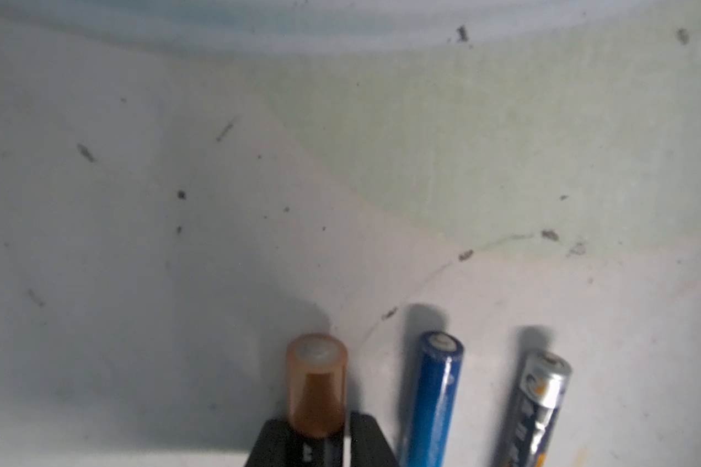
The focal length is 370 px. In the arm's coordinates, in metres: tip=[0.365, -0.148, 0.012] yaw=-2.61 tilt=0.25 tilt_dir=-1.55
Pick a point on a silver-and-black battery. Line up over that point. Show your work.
Silver-and-black battery: pixel (532, 429)
Spot straight below the gripper: (321, 415)
Error right in the image ≈ 0.053 m
Error up in the image ≈ -0.002 m
Image right, in the arm's axes = (cos(yaw), sin(yaw)) = (cos(-2.61), sin(-2.61)) = (-0.862, -0.507)
Image up, in the arm's axes = (-sin(yaw), cos(yaw)) = (0.507, -0.862)
Move = error right · image right + error up · image up = 0.053 · (-0.862, -0.507) + (-0.002) · (0.507, -0.862) = (-0.047, -0.025) m
New position = tip + move = (0.365, -0.148) + (-0.047, -0.025) = (0.318, -0.173) m
Distance to move = √((-0.047)² + (-0.025)²) = 0.053 m
Lined up already (within 0.02 m)? 0.053 ≥ 0.02, so no
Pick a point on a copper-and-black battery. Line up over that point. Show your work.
Copper-and-black battery: pixel (316, 390)
Spot straight below the gripper: (321, 415)
Error right in the image ≈ -0.003 m
Error up in the image ≈ 0.015 m
Image right, in the arm's axes = (cos(yaw), sin(yaw)) = (cos(-2.61), sin(-2.61)) = (-0.862, -0.507)
Image up, in the arm's axes = (-sin(yaw), cos(yaw)) = (0.507, -0.862)
Move = error right · image right + error up · image up = -0.003 · (-0.862, -0.507) + 0.015 · (0.507, -0.862) = (0.010, -0.011) m
New position = tip + move = (0.365, -0.148) + (0.010, -0.011) = (0.375, -0.159) m
Distance to move = √(0.010² + (-0.011)²) = 0.015 m
Lined up already (within 0.02 m)? 0.015 < 0.02, so yes
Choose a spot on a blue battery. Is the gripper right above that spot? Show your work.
Blue battery: pixel (431, 418)
Spot straight below the gripper: (321, 415)
Error right in the image ≈ 0.026 m
Error up in the image ≈ 0.005 m
Image right, in the arm's axes = (cos(yaw), sin(yaw)) = (cos(-2.61), sin(-2.61)) = (-0.862, -0.507)
Image up, in the arm's axes = (-sin(yaw), cos(yaw)) = (0.507, -0.862)
Move = error right · image right + error up · image up = 0.026 · (-0.862, -0.507) + 0.005 · (0.507, -0.862) = (-0.020, -0.017) m
New position = tip + move = (0.365, -0.148) + (-0.020, -0.017) = (0.345, -0.165) m
Distance to move = √((-0.020)² + (-0.017)²) = 0.026 m
Lined up (within 0.02 m)? 0.026 ≥ 0.02, so no
